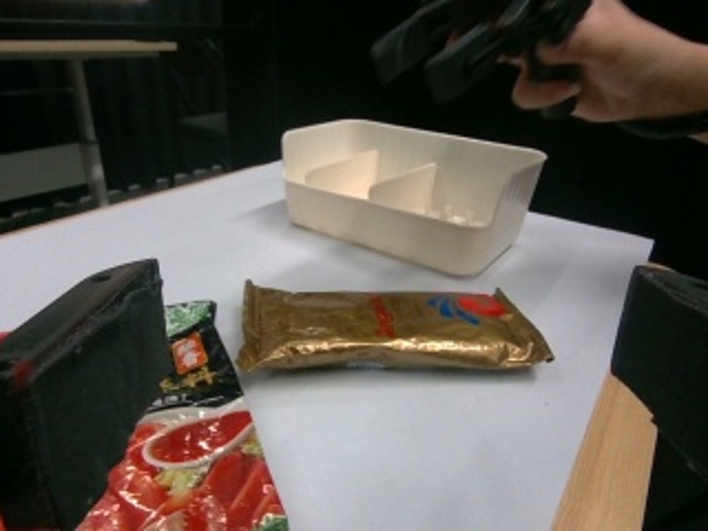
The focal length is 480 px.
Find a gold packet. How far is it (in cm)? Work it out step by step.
Location: (352, 328)
Opposite edges: (244, 326), (534, 326)
Apparent size = 534 - 244 = 290 px
Actual size: about 18.7 cm
Depth = focal length * actual size / apparent size = 480 * 18.7 / 290 = 31.0 cm
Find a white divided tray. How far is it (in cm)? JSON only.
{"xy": [414, 193], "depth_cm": 49.9}
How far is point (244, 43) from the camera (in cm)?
146.7
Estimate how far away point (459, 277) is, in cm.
41.9
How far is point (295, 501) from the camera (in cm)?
21.7
